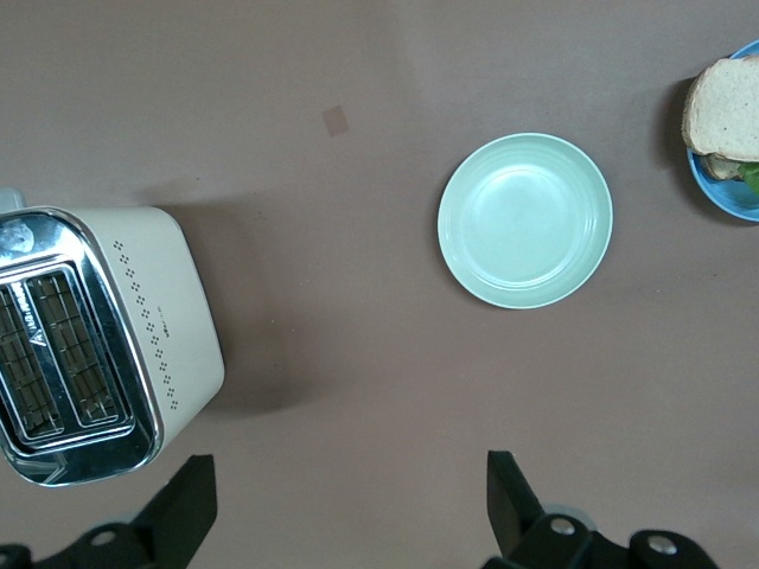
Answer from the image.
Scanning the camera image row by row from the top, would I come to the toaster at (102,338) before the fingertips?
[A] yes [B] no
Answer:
A
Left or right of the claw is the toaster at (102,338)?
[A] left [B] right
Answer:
A
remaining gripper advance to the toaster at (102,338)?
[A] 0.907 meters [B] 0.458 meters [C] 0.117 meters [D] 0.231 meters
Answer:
D
